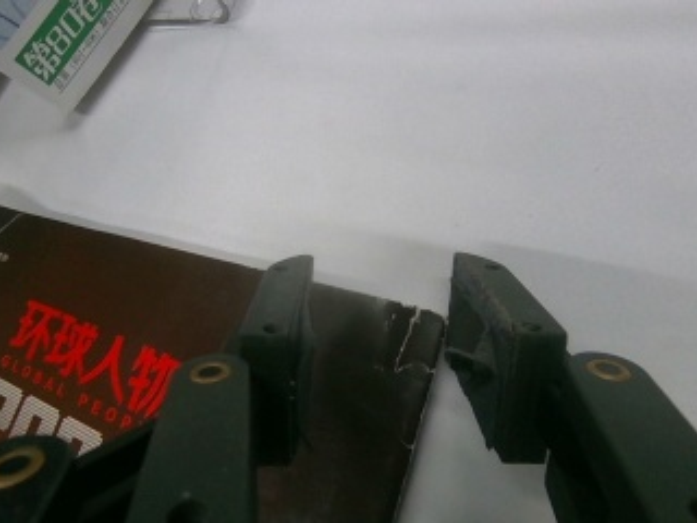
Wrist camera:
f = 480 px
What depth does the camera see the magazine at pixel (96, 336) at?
14.0 cm

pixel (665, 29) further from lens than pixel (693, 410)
yes

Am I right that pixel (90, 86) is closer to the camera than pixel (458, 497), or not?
no

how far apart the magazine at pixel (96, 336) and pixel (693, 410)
15.1 cm

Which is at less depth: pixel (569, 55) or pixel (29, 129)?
pixel (569, 55)

